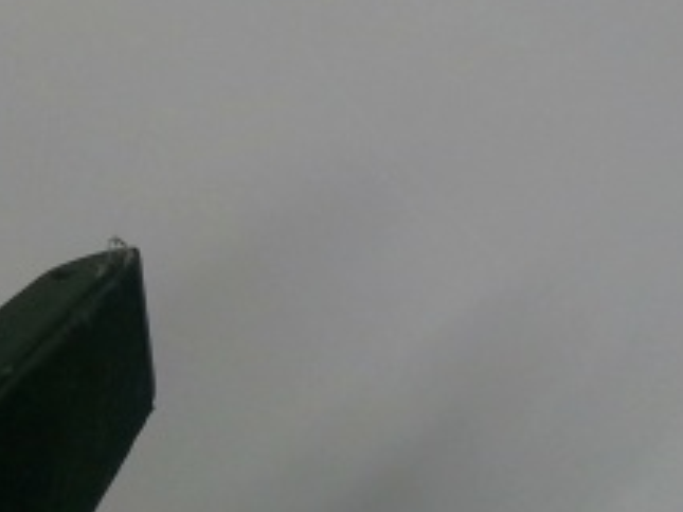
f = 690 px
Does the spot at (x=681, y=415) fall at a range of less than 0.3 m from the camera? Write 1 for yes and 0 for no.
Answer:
1
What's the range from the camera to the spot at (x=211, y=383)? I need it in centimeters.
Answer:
17.9 cm
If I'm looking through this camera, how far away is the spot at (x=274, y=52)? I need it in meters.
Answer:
0.261 m
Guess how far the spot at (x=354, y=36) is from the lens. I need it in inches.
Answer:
10.4 in
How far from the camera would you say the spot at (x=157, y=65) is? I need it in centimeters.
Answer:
26.1 cm
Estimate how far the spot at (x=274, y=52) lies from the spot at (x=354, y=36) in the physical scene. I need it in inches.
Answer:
1.2 in
